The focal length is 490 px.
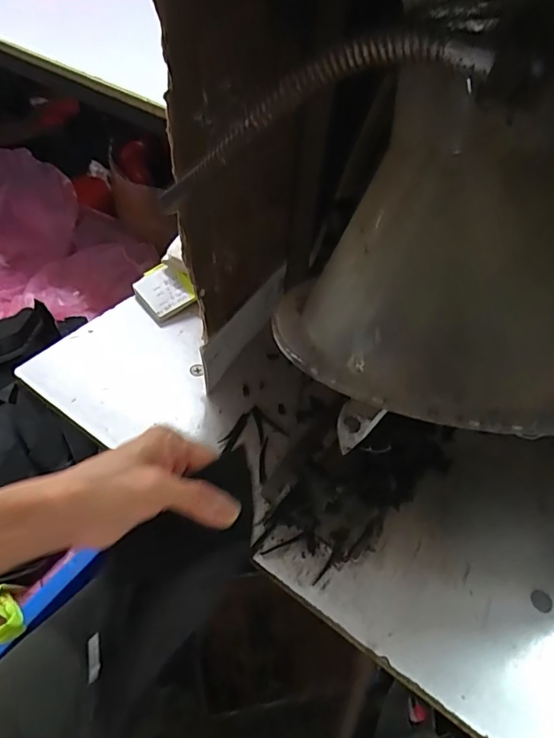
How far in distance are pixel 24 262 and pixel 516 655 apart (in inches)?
42.28

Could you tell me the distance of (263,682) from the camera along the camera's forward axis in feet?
2.557

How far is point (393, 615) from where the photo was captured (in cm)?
34.7

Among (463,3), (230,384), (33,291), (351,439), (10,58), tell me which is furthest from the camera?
(33,291)

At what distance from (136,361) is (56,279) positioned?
602mm

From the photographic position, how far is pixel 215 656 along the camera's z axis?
0.783 meters

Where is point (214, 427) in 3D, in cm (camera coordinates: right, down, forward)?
(-5.7, 5.4, 44.3)

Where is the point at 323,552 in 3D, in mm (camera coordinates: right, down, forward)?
(35, 141, 373)

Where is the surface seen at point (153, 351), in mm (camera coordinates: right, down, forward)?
(-126, -18, 494)

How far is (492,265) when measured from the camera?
22.7 cm

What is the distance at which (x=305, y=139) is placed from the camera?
40.0cm

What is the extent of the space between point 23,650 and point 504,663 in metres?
0.446

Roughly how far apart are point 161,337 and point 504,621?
0.390 m

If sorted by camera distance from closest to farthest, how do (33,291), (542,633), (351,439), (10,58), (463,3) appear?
(463,3) → (351,439) → (542,633) → (10,58) → (33,291)

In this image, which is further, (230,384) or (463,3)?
(230,384)

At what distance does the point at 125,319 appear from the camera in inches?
20.29

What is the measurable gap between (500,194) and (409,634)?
29.0 cm

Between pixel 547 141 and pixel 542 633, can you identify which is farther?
pixel 542 633

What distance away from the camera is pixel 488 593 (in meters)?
0.364

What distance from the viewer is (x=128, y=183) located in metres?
0.893

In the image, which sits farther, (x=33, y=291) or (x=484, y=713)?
(x=33, y=291)

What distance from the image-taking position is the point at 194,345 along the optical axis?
1.653 ft

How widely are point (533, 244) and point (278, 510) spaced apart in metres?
0.267
